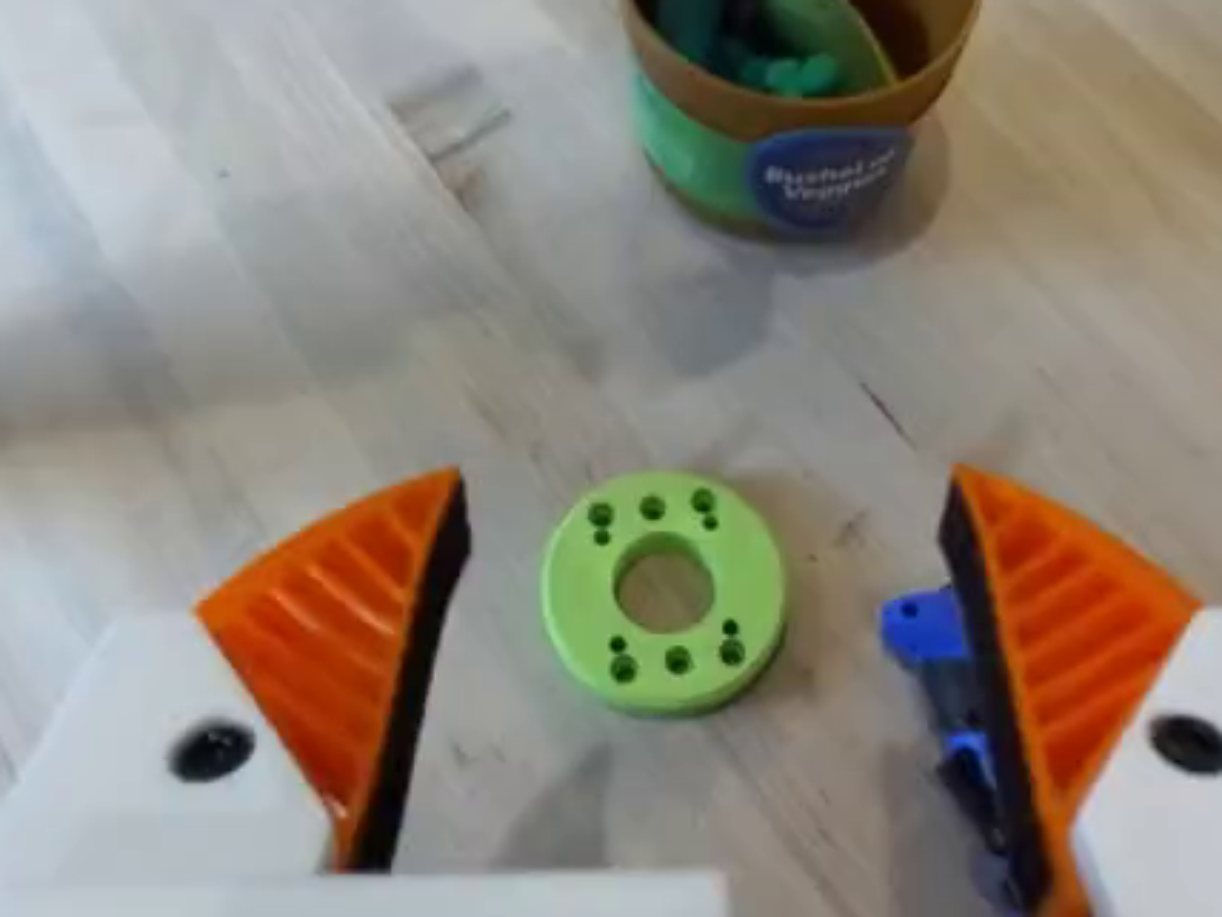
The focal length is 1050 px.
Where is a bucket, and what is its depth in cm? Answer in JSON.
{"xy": [783, 167], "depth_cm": 38.2}
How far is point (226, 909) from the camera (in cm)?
9.9
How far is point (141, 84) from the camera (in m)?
0.470
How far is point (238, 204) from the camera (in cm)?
44.4
